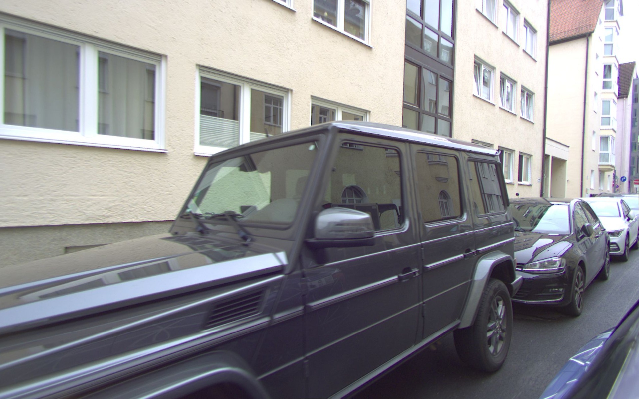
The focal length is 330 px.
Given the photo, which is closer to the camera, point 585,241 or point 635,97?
point 585,241

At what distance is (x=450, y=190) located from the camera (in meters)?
2.71

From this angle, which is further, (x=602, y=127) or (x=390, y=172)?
(x=602, y=127)

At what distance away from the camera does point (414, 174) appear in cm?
215

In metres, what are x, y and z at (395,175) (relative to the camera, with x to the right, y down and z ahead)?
(0.55, -0.13, 2.27)

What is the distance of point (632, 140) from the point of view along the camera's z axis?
3644cm

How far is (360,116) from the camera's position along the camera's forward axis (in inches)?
74.3

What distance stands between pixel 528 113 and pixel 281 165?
16.1 m

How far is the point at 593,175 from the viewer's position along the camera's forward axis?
2394 centimetres

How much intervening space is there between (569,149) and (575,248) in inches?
750

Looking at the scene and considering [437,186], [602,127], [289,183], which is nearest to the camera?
[437,186]

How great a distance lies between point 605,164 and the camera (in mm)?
25950

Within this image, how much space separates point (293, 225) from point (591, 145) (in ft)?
92.2

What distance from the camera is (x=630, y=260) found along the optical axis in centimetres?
752

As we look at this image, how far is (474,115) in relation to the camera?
36.3 ft

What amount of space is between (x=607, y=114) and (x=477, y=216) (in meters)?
32.2

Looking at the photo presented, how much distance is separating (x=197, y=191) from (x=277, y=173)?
0.84 meters

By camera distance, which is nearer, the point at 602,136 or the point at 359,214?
the point at 359,214

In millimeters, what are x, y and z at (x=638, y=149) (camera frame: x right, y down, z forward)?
(36581, -4989, 37356)

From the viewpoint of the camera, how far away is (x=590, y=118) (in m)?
23.0

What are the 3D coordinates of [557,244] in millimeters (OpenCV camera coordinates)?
(3080, 596, 4201)

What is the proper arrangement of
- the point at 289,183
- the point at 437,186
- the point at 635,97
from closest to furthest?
the point at 437,186 → the point at 289,183 → the point at 635,97

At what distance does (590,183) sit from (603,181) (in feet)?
21.5
